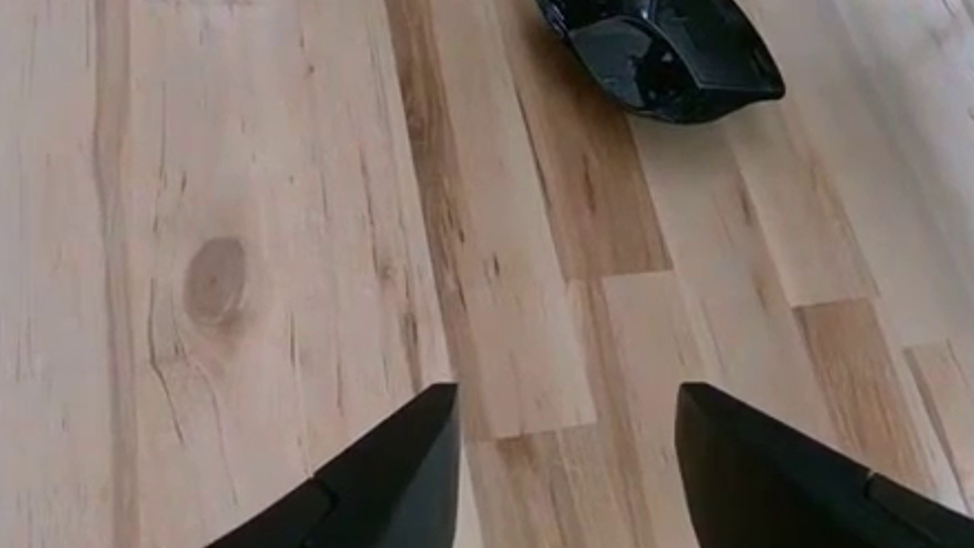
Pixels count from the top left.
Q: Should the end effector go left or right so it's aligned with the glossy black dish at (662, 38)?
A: right
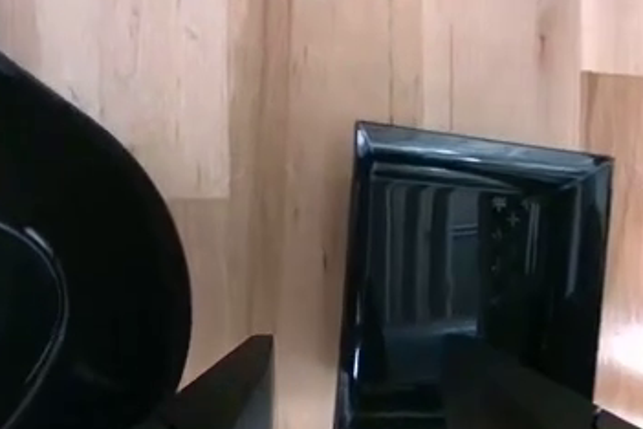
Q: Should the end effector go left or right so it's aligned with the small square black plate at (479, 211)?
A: right
